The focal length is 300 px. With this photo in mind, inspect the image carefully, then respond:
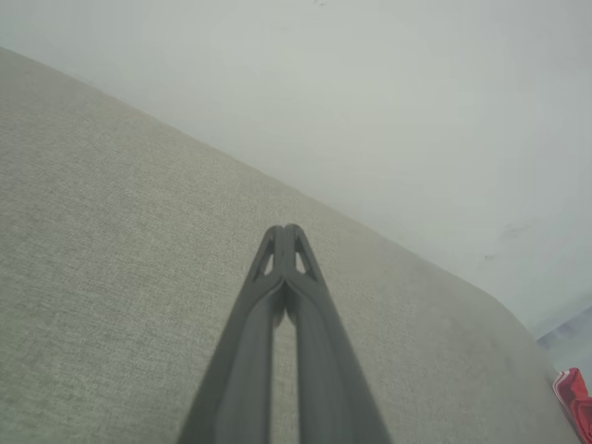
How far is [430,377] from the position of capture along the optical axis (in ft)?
0.991

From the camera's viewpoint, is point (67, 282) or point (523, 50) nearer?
point (67, 282)

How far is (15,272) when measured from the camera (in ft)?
0.574

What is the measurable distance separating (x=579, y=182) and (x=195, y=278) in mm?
932

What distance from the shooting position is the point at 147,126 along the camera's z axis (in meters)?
0.381

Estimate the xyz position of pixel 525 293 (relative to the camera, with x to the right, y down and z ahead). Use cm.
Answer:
(74.1, 23.3, 95.7)

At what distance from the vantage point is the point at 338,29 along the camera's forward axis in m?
0.526

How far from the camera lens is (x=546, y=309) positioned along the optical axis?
1009 millimetres

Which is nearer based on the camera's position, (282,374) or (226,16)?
(282,374)

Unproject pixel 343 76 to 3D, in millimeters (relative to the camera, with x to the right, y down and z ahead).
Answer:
(92, -282, 573)

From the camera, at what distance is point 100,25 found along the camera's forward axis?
525 millimetres

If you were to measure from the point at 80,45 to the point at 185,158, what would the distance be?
41.3 centimetres

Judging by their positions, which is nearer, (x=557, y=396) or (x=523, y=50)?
(x=557, y=396)

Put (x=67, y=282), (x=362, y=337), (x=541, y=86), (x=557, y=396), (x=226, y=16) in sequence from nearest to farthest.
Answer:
1. (x=67, y=282)
2. (x=362, y=337)
3. (x=557, y=396)
4. (x=226, y=16)
5. (x=541, y=86)

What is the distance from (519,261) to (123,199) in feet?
3.349

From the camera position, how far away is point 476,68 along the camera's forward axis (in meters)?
0.565

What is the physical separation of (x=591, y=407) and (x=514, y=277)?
1.881 feet

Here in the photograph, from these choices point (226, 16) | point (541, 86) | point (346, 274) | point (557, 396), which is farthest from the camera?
point (541, 86)

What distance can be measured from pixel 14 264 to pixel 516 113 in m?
0.817

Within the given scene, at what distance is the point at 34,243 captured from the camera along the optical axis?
193mm

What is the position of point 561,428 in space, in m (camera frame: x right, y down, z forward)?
(0.344, 0.269, 0.374)

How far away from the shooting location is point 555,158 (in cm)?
68.0

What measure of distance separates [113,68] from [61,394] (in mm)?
614
